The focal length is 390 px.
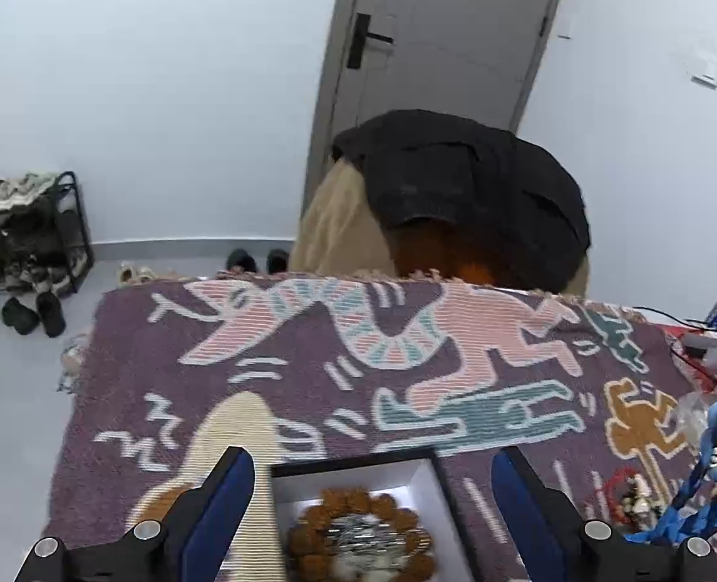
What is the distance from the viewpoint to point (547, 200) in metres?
0.608

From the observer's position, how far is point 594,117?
1.101m

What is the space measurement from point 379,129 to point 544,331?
393mm

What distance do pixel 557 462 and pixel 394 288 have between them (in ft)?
0.783

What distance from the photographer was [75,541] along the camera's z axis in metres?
0.160

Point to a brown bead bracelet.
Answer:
[361,546]

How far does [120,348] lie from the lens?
11.72 inches

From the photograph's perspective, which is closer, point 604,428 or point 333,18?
point 604,428

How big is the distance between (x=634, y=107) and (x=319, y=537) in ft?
4.580

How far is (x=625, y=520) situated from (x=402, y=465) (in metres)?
0.233

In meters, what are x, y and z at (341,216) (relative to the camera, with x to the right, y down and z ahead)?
(-0.025, -0.112, 0.569)

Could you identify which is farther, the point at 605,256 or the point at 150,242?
the point at 150,242

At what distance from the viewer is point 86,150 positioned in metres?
1.237

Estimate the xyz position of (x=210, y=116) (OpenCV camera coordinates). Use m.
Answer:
(-0.571, -0.699, 1.325)

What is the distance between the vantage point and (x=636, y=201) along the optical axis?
3.128 ft

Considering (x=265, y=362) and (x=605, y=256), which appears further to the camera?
(x=605, y=256)

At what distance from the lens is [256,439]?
0.265m

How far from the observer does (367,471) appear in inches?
8.65
